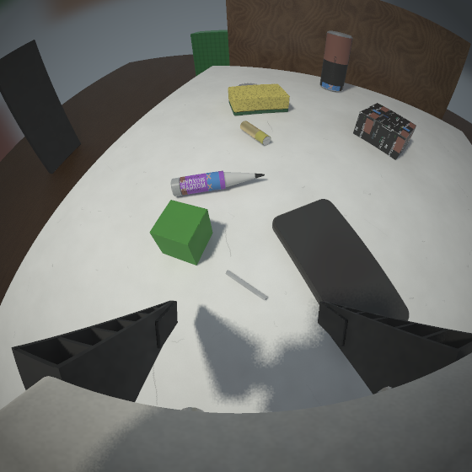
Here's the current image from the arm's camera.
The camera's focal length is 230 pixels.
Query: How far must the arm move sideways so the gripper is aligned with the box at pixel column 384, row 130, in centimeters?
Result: Maybe 20.0cm right.
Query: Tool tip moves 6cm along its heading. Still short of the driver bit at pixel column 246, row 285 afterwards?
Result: no
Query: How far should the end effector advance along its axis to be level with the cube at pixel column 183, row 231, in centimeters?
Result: 2.7cm more.
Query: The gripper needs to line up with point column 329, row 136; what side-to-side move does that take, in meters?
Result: That's 0.127m right.
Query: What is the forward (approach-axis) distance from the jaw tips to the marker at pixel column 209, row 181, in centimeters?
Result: About 8.1cm, forward only.
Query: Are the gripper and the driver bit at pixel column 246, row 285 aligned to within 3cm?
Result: yes
